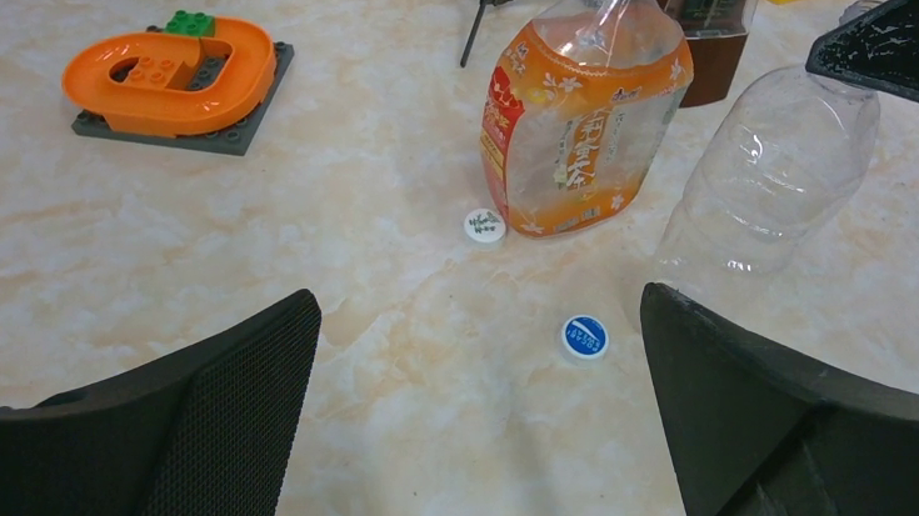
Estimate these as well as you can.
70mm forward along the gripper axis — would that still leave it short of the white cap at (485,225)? yes
